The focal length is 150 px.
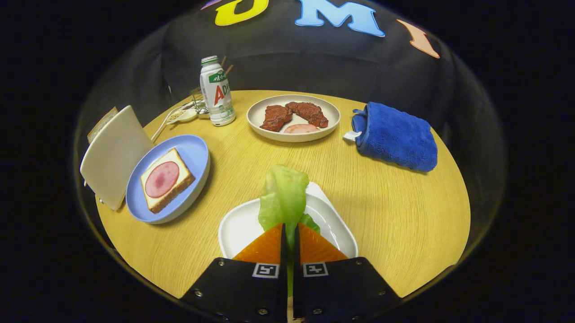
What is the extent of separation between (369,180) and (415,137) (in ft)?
0.498

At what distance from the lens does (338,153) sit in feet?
0.854

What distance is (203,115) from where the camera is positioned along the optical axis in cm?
34.9

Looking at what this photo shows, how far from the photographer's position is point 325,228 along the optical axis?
0.533 feet

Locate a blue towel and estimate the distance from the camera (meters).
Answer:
(395,137), 0.215 meters

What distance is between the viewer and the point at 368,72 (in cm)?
39.1

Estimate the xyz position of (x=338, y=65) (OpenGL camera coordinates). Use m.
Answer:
(0.178, 0.443, -0.407)

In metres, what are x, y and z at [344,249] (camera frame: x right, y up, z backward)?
(0.061, -0.111, -0.139)

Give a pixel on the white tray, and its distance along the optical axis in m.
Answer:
[238,226], 0.161 m

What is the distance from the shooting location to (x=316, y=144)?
0.278 m

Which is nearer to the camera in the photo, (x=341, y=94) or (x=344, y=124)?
(x=344, y=124)

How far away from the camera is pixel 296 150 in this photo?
268mm

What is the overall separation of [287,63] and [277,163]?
505 millimetres

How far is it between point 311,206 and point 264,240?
0.089m

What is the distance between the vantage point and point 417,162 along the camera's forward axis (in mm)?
208

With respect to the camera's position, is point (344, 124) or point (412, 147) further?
point (344, 124)

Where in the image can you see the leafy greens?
(283,197)

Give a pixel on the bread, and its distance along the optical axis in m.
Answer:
[167, 179], 0.177 m

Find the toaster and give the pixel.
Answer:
[112,154]

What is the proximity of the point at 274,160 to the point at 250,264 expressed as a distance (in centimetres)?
20.2

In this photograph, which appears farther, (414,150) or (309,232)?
(414,150)

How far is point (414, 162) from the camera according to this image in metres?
0.211

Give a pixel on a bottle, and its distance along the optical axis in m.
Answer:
(217,92), 0.252 m
